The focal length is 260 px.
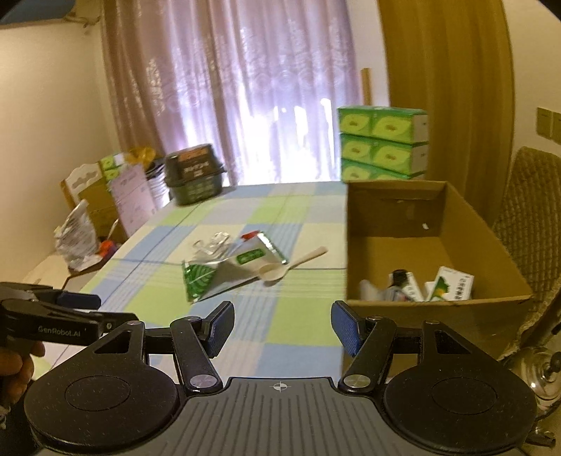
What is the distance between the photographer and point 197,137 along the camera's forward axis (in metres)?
1.61

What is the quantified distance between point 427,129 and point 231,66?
4.365 feet

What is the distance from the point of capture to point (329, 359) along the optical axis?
0.31 metres

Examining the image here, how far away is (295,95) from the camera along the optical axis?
142.9 centimetres

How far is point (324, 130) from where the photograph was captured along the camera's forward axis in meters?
1.51

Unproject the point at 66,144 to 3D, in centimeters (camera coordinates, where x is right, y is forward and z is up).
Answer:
(-156.0, 135.2, 72.1)

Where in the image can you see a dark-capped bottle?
(401, 280)

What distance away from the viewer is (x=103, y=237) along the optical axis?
1.22m

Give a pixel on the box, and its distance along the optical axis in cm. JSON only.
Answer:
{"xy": [435, 308], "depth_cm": 19.8}

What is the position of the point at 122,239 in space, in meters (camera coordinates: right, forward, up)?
(-0.860, 1.259, 0.018)

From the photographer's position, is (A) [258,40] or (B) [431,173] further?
(A) [258,40]

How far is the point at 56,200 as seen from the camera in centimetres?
133.7

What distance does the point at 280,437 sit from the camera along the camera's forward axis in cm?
4.0

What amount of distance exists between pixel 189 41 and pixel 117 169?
3.115 feet

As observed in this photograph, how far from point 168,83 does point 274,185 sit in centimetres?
131.1

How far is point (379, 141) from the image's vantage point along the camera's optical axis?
2.029ft

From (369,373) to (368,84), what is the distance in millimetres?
1163

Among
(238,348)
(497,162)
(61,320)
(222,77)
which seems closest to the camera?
(61,320)

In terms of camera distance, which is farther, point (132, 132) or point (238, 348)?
point (132, 132)
